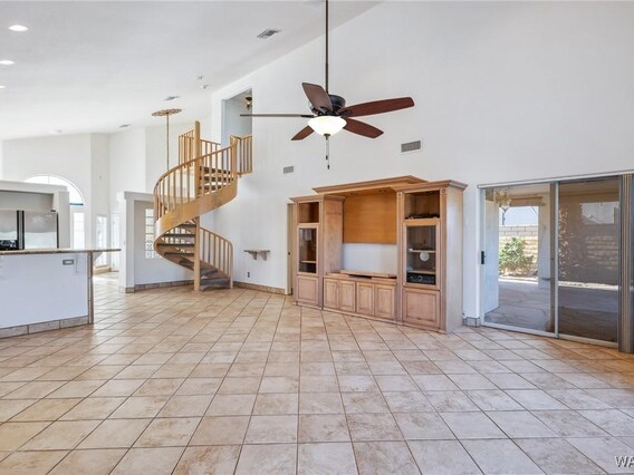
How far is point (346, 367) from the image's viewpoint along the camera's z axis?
12.2 ft

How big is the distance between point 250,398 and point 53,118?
409 inches

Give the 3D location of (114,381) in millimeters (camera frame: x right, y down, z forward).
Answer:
(-1850, 1321, 3357)

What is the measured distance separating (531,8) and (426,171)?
2437 mm

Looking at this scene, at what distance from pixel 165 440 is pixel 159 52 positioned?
6397mm

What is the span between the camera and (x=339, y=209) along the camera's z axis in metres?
6.86

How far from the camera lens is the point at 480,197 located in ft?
17.6

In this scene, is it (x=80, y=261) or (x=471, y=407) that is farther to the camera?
(x=80, y=261)

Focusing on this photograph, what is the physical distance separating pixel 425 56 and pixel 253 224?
5189mm

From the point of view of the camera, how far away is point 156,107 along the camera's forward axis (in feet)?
32.5

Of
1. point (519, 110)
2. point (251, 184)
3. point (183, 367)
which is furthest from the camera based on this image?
point (251, 184)

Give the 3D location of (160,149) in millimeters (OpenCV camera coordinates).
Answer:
(-5306, -2962, 12424)

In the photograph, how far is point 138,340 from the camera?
4657 mm

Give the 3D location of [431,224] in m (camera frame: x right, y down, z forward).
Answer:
(1.63, -0.18, 5.18)

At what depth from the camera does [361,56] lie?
6.72 meters

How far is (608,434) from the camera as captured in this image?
2439mm

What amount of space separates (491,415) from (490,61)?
15.2 ft

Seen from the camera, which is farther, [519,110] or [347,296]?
[347,296]

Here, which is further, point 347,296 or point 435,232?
point 347,296

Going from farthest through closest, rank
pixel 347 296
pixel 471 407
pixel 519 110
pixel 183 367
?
pixel 347 296
pixel 519 110
pixel 183 367
pixel 471 407

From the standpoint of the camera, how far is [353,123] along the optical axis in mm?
4387

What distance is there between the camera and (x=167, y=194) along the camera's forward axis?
7.92 m

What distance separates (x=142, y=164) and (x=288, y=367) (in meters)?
10.7
